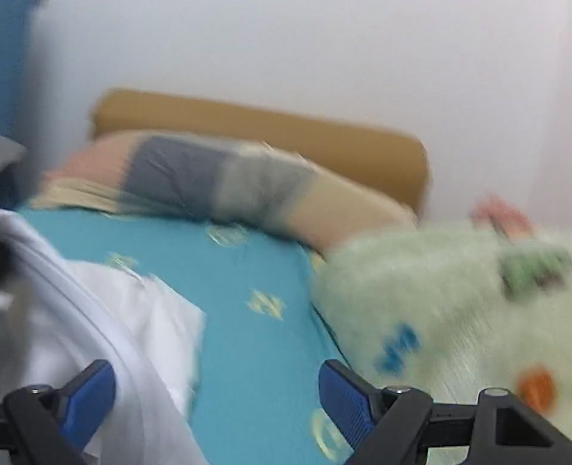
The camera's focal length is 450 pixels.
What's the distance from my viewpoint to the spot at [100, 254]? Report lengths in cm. In camera coordinates, the spot at [100, 254] has a depth of 58.5 centimeters.
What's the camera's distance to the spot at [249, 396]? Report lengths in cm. The distance between the lens and the spot at [249, 396] is 39.4 centimeters.
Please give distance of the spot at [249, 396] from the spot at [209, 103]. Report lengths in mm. As the crow flies, the spot at [249, 396] to the spot at [209, 103] is 849 millimeters.
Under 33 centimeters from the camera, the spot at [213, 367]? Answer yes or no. No.
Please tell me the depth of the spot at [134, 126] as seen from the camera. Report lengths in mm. The spot at [134, 126] is at a depth of 1004 millimeters.
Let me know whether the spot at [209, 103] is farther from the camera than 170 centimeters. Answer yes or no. No.
